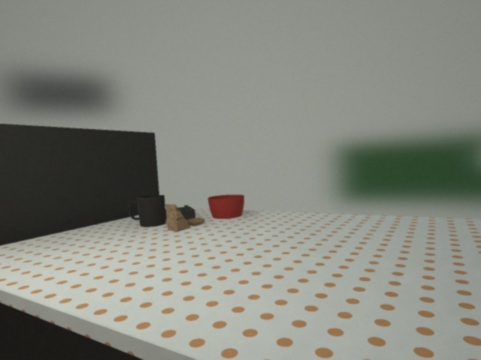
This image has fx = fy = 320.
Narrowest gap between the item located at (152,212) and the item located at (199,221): 0.089m
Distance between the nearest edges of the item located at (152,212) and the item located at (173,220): 0.093m
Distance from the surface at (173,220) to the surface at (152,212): 0.139m
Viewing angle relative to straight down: 87°
